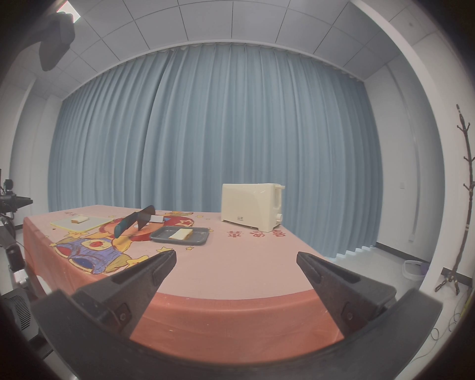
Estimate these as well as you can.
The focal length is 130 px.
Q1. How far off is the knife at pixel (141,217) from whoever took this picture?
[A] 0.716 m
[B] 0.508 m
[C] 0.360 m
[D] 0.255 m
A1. [C]

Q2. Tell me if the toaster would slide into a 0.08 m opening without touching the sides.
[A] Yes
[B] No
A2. [B]

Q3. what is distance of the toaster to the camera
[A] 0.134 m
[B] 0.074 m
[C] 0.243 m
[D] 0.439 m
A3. [D]

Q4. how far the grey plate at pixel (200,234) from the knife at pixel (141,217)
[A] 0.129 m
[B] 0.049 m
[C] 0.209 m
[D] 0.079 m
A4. [C]

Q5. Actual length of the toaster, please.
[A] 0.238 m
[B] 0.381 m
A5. [A]

